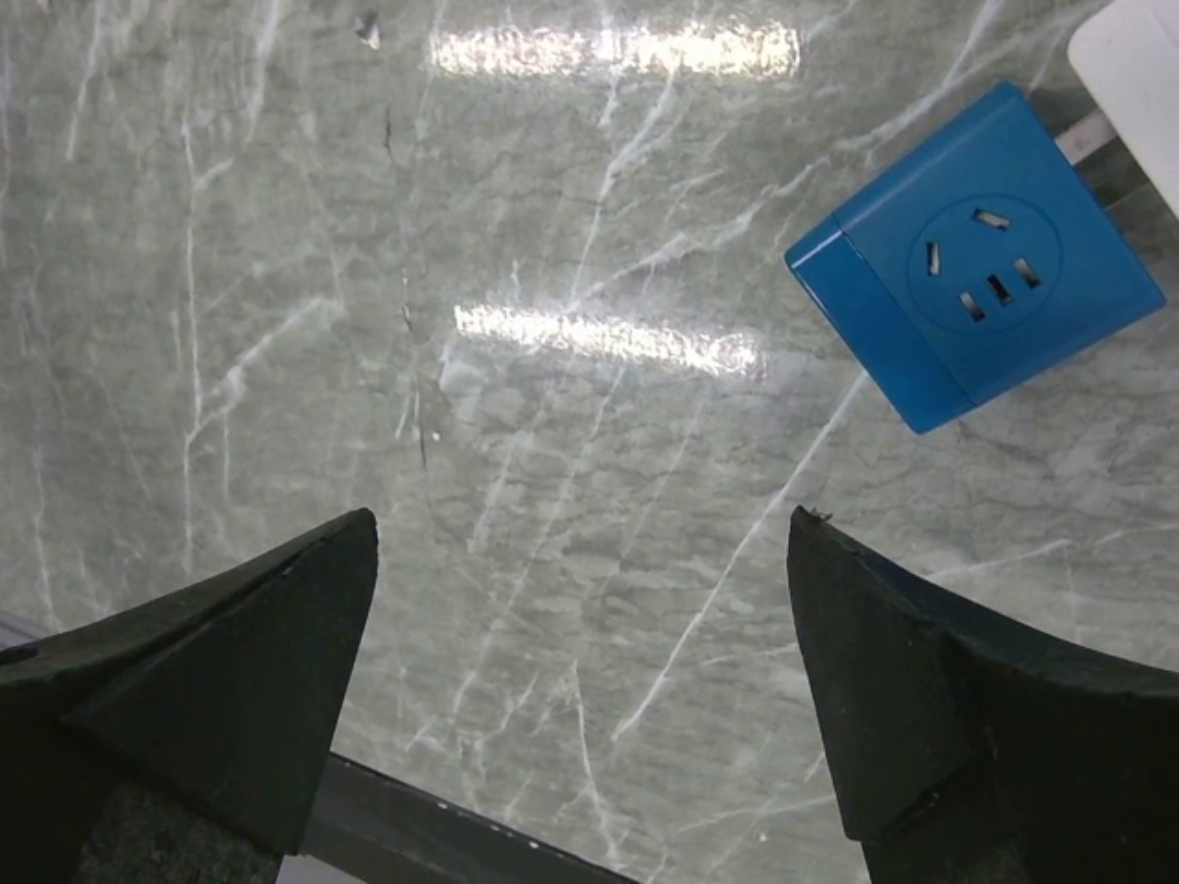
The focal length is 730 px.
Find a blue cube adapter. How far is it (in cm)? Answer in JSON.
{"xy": [977, 266], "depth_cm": 16.0}
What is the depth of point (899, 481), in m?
0.249
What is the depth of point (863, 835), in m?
0.102
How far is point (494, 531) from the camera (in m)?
0.335
